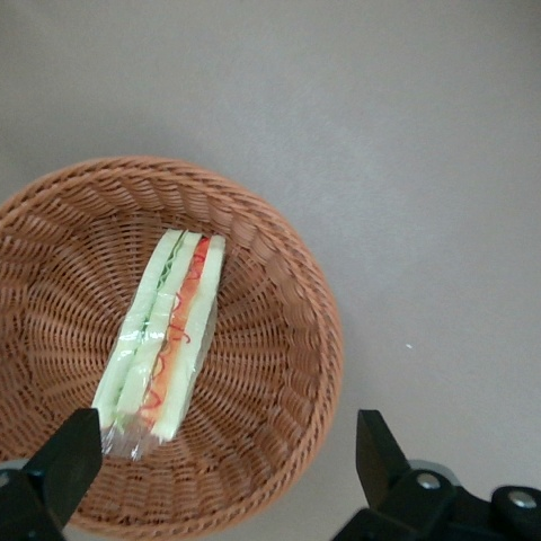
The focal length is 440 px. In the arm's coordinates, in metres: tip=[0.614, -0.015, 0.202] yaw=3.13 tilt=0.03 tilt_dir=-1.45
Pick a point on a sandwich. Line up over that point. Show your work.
Sandwich: at (166, 338)
Where the gripper would land: (248, 310)
Offset right in the image ≈ -0.047 m
Offset up in the image ≈ 0.000 m
Image right, in the arm's axes = (cos(yaw), sin(yaw)) = (cos(3.13), sin(3.13)) = (-1.000, 0.012)
Image up, in the arm's axes = (-sin(yaw), cos(yaw)) = (-0.012, -1.000)
Move = offset right · image right + offset up · image up = -0.047 · (-1.000, 0.012) + 0.000 · (-0.012, -1.000) = (0.047, -0.001) m
Goal = tip + move = (0.614, -0.015) + (0.047, -0.001) = (0.661, -0.016) m
Length of the move = √(0.047² + (-0.001)²) = 0.047 m
Lined up to begin with (within 0.02 m)? 0.047 ≥ 0.02, so no
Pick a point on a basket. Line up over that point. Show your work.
Basket: at (273, 259)
Where the gripper would land: (248, 310)
Offset right in the image ≈ 0.020 m
Offset up in the image ≈ 0.041 m
Image right, in the arm's axes = (cos(yaw), sin(yaw)) = (cos(3.13), sin(3.13)) = (-1.000, 0.012)
Image up, in the arm's axes = (-sin(yaw), cos(yaw)) = (-0.012, -1.000)
Move = offset right · image right + offset up · image up = 0.020 · (-1.000, 0.012) + 0.041 · (-0.012, -1.000) = (-0.020, -0.041) m
Goal = tip + move = (0.614, -0.015) + (-0.020, -0.041) = (0.594, -0.056) m
Length of the move = √((-0.020)² + (-0.041)²) = 0.046 m
Lined up to begin with (within 0.02 m)? 0.046 ≥ 0.02, so no
